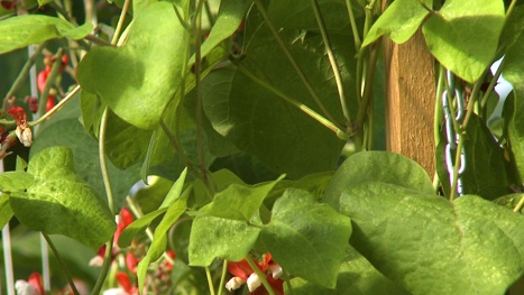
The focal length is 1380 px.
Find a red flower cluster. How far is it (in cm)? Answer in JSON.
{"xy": [259, 288], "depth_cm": 109.9}
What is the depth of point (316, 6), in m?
1.095
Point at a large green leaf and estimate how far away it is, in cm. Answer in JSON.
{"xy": [277, 116], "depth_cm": 117.6}
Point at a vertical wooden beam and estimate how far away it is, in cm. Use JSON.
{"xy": [411, 100], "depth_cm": 105.4}
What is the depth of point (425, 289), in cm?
92.5
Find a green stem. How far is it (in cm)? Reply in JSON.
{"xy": [293, 102], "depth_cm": 108.6}
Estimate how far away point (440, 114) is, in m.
1.034
